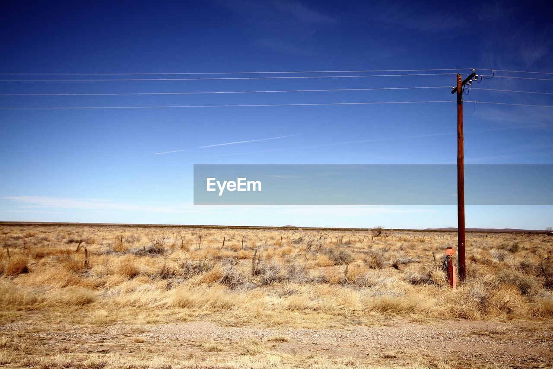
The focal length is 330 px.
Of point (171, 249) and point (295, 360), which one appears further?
point (171, 249)

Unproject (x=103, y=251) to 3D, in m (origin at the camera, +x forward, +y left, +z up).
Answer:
(20.53, 10.66, -4.13)

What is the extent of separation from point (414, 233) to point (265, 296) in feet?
189

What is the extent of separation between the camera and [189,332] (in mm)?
6699

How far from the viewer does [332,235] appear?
4809 cm

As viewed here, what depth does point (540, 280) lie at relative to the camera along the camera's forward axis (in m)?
12.2

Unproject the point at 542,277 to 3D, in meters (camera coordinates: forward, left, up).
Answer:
(12.74, -10.19, -3.58)

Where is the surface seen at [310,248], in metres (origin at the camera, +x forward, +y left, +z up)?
(24.03, -2.45, -4.62)

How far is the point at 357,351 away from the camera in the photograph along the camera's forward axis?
5.90m

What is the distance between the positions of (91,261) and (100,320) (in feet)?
30.9

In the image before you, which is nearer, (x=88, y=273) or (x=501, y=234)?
(x=88, y=273)

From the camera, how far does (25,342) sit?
5820mm

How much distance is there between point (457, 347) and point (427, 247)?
81.5 ft

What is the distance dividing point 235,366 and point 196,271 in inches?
312

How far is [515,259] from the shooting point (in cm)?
2009

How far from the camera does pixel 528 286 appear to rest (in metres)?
10.3

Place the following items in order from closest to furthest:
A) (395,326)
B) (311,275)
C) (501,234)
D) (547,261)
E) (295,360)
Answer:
(295,360), (395,326), (311,275), (547,261), (501,234)

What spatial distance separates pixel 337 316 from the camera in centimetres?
812

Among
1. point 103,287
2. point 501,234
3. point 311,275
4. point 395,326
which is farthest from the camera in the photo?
point 501,234

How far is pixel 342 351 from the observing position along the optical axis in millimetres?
5852

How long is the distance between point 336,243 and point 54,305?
2400 cm

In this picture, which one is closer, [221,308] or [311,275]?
[221,308]

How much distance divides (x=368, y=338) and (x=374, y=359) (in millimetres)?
1123
